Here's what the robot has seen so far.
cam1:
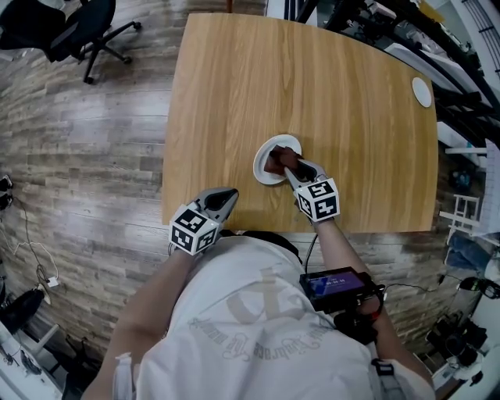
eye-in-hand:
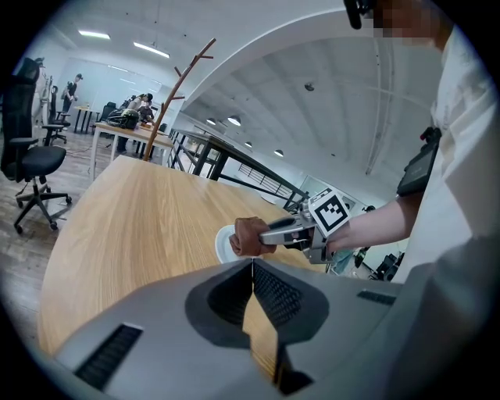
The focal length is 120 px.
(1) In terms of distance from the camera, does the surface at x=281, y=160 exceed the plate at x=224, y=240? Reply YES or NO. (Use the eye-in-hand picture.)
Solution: YES
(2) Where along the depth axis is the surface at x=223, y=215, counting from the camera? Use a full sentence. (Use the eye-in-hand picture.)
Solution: From the lens, the surface at x=223, y=215 is about 1.4ft away.
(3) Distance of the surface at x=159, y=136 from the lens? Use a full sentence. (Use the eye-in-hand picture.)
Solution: From where the picture was taken, the surface at x=159, y=136 is about 4.5ft away.
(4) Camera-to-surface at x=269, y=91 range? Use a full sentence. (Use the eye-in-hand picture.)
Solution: Looking through the camera, the surface at x=269, y=91 is about 9.3ft away.
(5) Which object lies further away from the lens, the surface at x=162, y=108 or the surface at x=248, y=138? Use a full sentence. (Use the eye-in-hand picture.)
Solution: Of the surface at x=162, y=108 and the surface at x=248, y=138, the one with the larger depth is the surface at x=248, y=138.
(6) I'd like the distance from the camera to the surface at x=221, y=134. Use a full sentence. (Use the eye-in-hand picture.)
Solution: Along the camera's viewing axis, the surface at x=221, y=134 is 20.7ft out.
